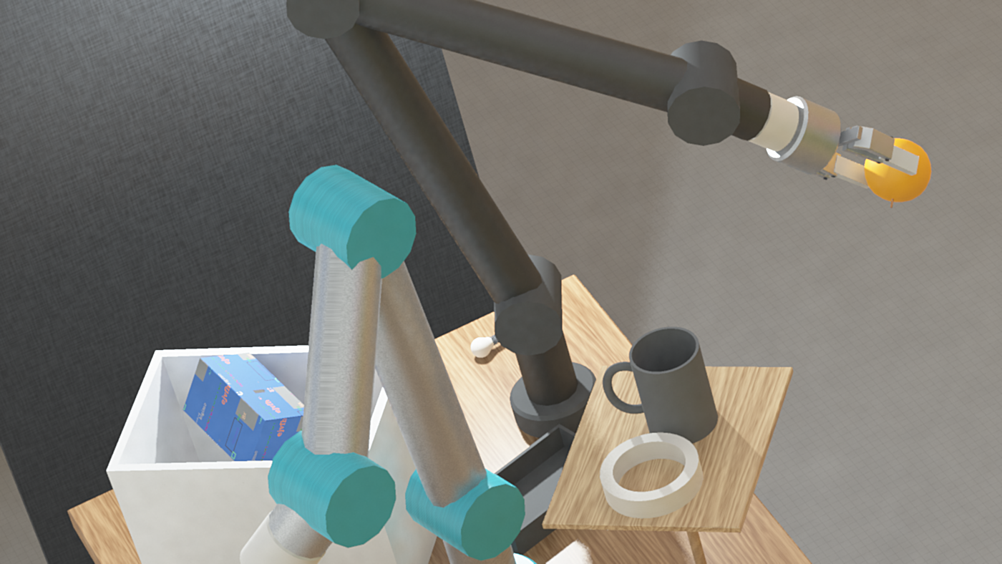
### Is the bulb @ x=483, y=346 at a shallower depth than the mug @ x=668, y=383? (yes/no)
No

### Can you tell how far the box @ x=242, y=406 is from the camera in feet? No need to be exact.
16 ft

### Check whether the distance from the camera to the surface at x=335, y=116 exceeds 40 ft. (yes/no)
No

